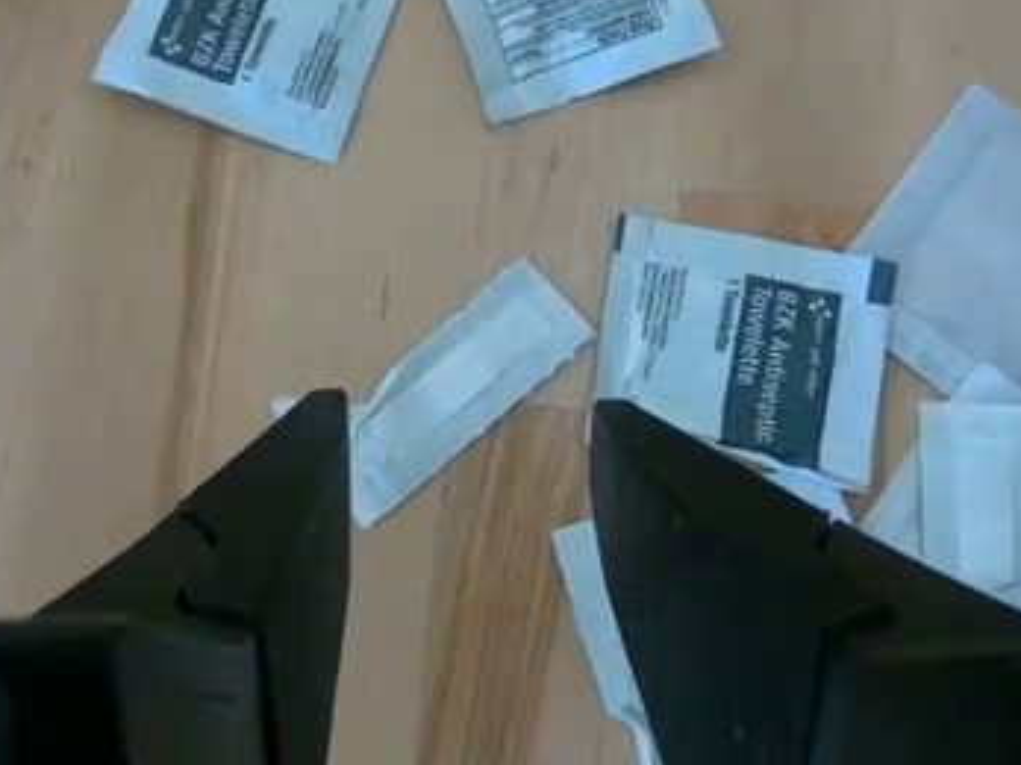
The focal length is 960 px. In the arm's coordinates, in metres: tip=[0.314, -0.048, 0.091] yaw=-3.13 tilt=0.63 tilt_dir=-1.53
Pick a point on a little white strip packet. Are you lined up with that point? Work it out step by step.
Little white strip packet: pixel (457, 381)
Going straight down, the gripper lands at: (454, 481)
Offset right in the image ≈ 0.001 m
Offset up in the image ≈ 0.019 m
Image right, in the arm's axes = (cos(yaw), sin(yaw)) = (cos(-3.13), sin(-3.13)) = (-1.000, -0.012)
Image up, in the arm's axes = (-sin(yaw), cos(yaw)) = (0.012, -1.000)
Move = offset right × image right + offset up × image up = 0.001 × (-1.000, -0.012) + 0.019 × (0.012, -1.000) = (-0.001, -0.019) m
Goal = tip + move = (0.314, -0.048) + (-0.001, -0.019) = (0.313, -0.067) m
Distance to move = √((-0.001)² + (-0.019)²) = 0.019 m
Lined up (within 0.02 m)? 0.019 < 0.02, so yes
